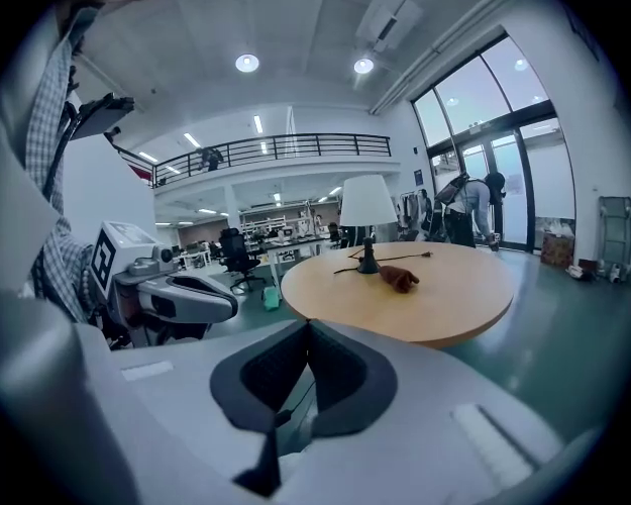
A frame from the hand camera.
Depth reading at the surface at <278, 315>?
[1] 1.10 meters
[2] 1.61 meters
[2] 1.61 meters
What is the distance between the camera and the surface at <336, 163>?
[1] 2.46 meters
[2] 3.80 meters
[2] 3.80 meters
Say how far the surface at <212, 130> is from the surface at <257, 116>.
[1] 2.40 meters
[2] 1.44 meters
[2] 1.44 meters
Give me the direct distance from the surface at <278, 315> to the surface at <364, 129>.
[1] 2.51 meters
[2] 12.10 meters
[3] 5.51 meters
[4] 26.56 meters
[3] 5.51 meters
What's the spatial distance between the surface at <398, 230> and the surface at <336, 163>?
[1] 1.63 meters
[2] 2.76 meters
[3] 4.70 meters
[2] 2.76 meters
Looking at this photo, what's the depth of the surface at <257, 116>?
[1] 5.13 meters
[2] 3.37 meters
[2] 3.37 meters
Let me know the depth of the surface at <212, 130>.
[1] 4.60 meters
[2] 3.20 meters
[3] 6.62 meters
[2] 3.20 meters
